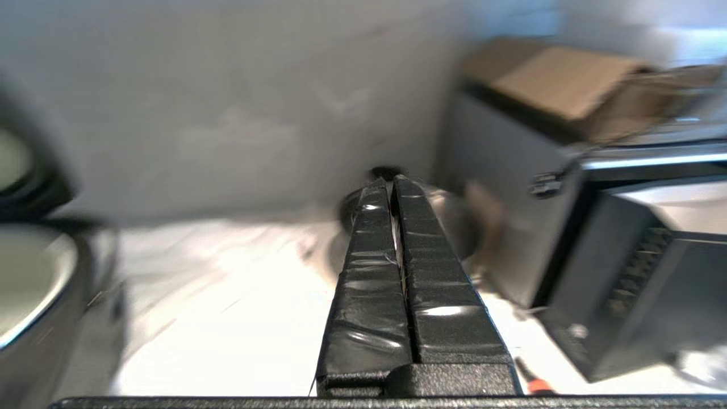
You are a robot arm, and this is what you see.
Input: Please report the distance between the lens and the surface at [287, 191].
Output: about 29.9 in
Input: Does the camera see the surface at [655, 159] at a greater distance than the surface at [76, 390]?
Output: yes
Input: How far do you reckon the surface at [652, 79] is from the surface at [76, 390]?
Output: about 26.7 in
